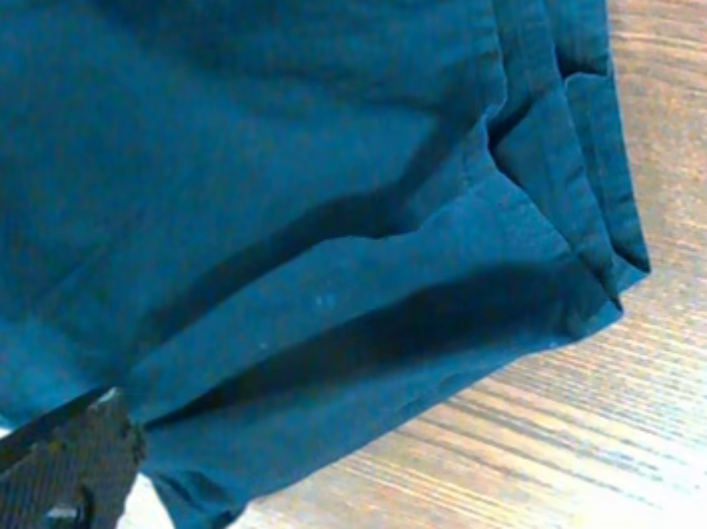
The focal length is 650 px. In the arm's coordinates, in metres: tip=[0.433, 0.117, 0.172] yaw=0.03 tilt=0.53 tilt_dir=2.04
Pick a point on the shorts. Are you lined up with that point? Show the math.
Shorts: pixel (200, 130)
Going straight down, the gripper lands at: (540, 292)
Error right in the image ≈ -0.155 m
Error up in the image ≈ 0.071 m
Image right, in the arm's axes = (cos(yaw), sin(yaw)) = (cos(0.03), sin(0.03)) = (1.000, 0.030)
Image up, in the arm's axes = (-sin(yaw), cos(yaw)) = (-0.030, 1.000)
Move = error right * image right + error up * image up = -0.155 * (1.000, 0.030) + 0.071 * (-0.030, 1.000) = (-0.157, 0.066) m
Target = tip + move = (0.433, 0.117) + (-0.157, 0.066) = (0.276, 0.183) m
Length of the move = sqrt((-0.157)^2 + 0.066^2) = 0.170 m
Lined up (within 0.02 m)? 0.170 >= 0.02, so no
